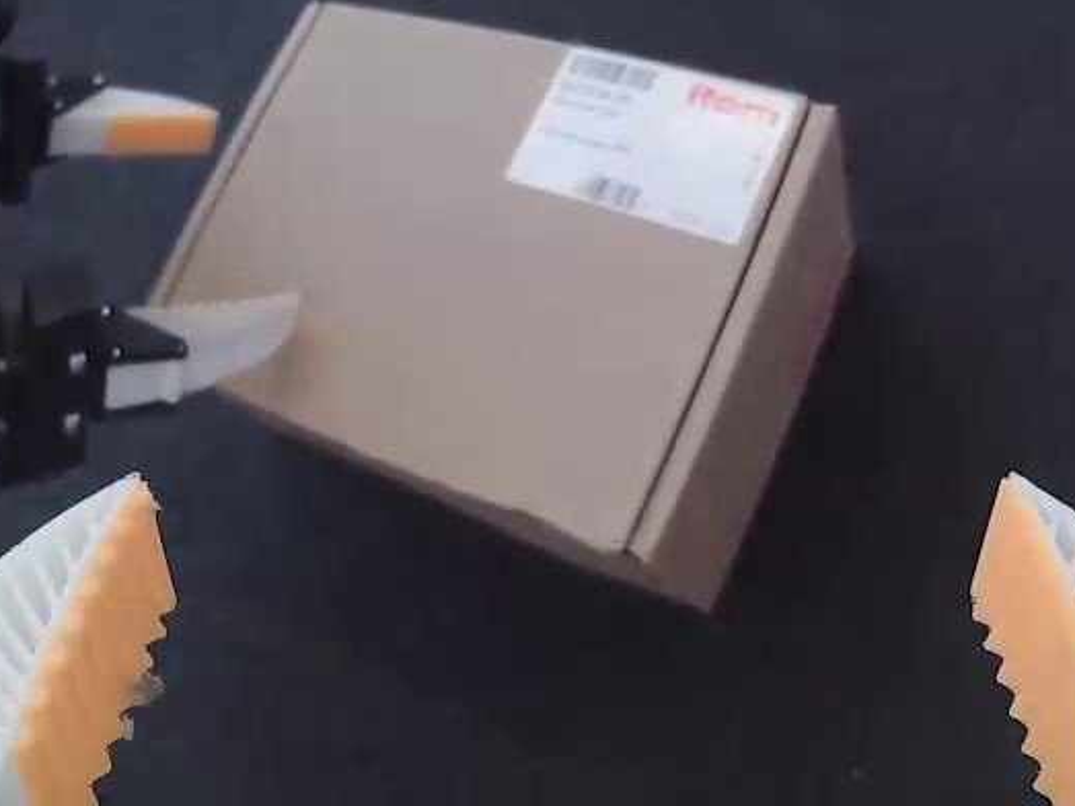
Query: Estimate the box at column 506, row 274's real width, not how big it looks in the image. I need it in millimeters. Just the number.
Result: 129
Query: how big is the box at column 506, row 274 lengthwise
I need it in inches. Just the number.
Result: 7.6
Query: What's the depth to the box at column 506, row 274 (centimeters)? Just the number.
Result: 28.7
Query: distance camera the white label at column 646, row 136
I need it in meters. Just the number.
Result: 0.290
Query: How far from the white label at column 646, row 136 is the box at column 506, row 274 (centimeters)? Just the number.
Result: 5.1
